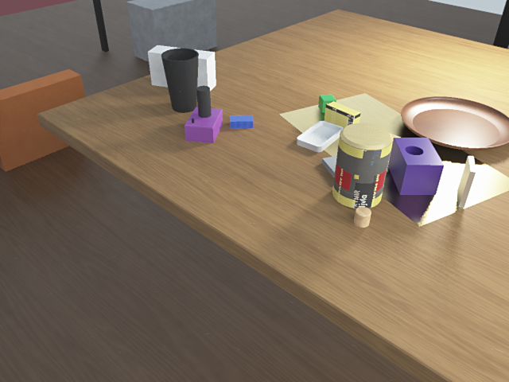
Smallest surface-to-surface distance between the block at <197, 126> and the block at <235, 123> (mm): 15
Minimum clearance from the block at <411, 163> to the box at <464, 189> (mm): 32
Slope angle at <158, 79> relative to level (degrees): 90
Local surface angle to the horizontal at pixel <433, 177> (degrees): 90
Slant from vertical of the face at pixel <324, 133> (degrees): 90
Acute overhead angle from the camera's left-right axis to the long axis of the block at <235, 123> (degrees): 3
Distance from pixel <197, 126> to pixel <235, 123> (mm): 85
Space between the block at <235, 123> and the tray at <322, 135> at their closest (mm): 97
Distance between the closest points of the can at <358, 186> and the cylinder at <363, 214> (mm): 16
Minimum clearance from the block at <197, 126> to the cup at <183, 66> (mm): 42
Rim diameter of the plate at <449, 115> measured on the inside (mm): 203
